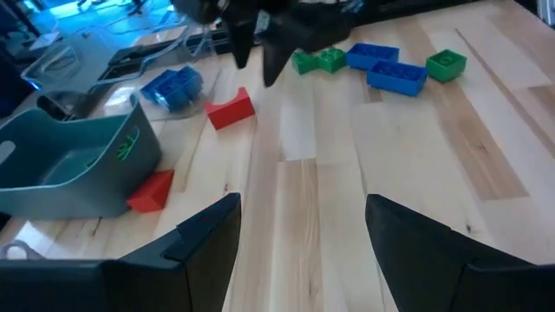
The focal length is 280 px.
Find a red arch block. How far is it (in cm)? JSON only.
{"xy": [231, 109], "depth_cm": 37.9}
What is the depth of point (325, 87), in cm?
39.7
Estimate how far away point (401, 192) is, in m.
0.259
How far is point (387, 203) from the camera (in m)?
0.094
